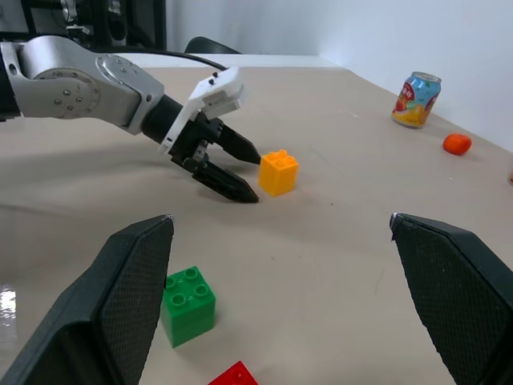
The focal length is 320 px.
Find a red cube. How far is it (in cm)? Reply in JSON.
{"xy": [236, 373], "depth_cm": 16.5}
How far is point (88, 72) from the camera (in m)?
0.26
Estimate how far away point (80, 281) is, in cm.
6.2
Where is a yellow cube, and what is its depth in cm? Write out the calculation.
Position in the image: (278, 166)
Edge pixels: (276, 196), (281, 149)
Size in pixels = sqrt((281 - 276)^2 + (196 - 149)^2) = 47 px
Actual size ≈ 5.0 cm
Depth = focal length * actual size / size in pixels = 320 * 5.0 / 47 = 34.0 cm
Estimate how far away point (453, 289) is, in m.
0.07
